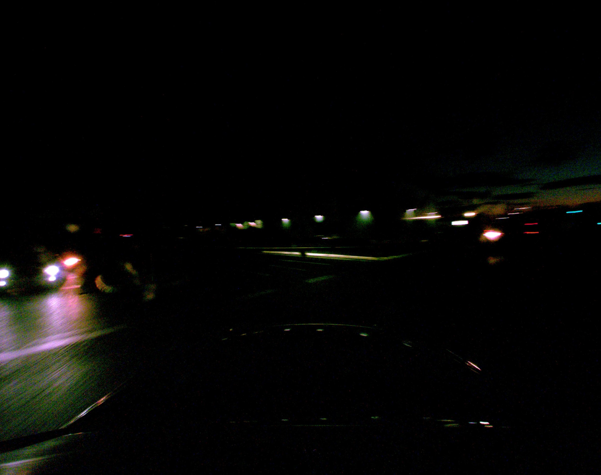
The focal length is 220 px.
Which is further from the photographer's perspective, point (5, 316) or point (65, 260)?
point (65, 260)

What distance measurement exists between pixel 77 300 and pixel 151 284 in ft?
6.39

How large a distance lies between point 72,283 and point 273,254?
11.4m

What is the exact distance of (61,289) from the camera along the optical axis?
9.14 metres

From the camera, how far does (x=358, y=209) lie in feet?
149

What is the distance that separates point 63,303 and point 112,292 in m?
1.29

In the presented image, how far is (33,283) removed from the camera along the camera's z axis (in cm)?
905

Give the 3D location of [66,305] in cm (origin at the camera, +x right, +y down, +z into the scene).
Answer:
(-672, 193, 634)

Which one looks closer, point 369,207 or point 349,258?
point 349,258

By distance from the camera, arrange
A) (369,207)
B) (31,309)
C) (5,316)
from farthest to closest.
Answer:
(369,207) > (31,309) > (5,316)

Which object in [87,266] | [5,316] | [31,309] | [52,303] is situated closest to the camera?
[5,316]

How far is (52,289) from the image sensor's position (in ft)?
30.2

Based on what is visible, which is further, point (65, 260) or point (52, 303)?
point (65, 260)

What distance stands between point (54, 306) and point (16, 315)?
0.66 m

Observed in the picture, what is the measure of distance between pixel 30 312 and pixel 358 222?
4433 centimetres

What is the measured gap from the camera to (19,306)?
21.8 feet

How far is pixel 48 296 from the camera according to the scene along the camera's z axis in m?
7.86

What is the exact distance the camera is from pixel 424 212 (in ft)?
177

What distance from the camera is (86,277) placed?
490 inches

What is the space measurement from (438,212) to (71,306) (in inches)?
2958

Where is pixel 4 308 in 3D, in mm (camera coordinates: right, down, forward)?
(-8643, 2051, 6469)

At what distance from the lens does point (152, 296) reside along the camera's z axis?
270 inches

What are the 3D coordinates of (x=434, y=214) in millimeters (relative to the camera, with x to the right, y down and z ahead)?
(35805, -5827, 61979)
